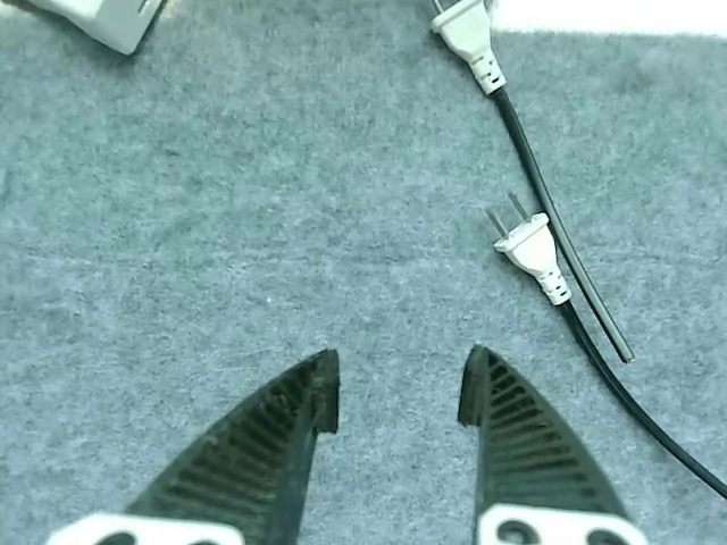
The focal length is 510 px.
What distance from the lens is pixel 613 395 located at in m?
0.24

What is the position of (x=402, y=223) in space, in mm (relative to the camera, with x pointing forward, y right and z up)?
(226, 11, 22)

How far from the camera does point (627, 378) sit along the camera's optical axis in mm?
236

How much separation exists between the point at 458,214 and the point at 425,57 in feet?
0.23

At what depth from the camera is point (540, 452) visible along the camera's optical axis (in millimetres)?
94

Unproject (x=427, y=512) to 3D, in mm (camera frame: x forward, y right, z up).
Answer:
(232, 23, -108)

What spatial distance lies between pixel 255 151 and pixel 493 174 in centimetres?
10.5

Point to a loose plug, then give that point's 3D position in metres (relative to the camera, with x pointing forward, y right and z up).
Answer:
[525,243], at (0.219, 0.063, 0.013)

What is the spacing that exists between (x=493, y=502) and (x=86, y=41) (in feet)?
0.77

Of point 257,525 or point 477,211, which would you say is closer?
point 257,525

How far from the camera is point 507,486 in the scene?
0.09 m

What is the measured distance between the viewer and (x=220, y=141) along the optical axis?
21.9 cm

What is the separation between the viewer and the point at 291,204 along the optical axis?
222mm

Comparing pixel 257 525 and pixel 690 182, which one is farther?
pixel 690 182

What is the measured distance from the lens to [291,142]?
0.22 metres

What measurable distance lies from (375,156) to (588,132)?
0.10 meters

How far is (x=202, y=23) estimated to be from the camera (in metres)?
0.22
